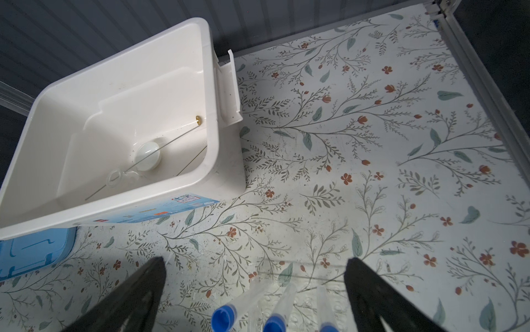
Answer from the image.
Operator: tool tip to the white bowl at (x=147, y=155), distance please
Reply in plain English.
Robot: About 39.5 centimeters.
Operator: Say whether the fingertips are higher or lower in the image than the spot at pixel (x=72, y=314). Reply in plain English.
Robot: The fingertips are higher in the image.
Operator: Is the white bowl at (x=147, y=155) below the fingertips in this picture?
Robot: No.
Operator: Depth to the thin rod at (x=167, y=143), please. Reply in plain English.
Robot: Maybe 42.6 centimeters.
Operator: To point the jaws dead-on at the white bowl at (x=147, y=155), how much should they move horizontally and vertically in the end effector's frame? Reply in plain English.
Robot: It's 23.1 centimeters left and 8.4 centimeters down in the gripper's frame.
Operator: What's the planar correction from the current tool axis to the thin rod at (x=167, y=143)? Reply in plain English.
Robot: In the gripper's own frame, pointing the fingers straight at the thin rod at (x=167, y=143) calls for a shift of 19.5 centimeters left and 7.0 centimeters down.
